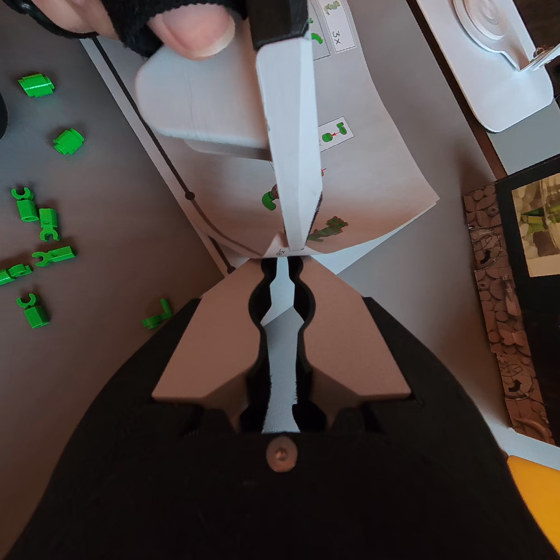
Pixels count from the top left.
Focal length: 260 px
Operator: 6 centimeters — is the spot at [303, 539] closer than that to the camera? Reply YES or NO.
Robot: YES
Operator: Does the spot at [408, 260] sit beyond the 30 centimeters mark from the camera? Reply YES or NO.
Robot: NO
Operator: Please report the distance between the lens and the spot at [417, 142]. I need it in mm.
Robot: approximately 208 millimeters
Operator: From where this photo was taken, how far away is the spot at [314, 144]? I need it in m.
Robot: approximately 0.085 meters
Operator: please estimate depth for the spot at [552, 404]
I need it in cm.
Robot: approximately 17.6 centimeters
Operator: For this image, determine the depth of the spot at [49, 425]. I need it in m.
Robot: approximately 0.113 meters
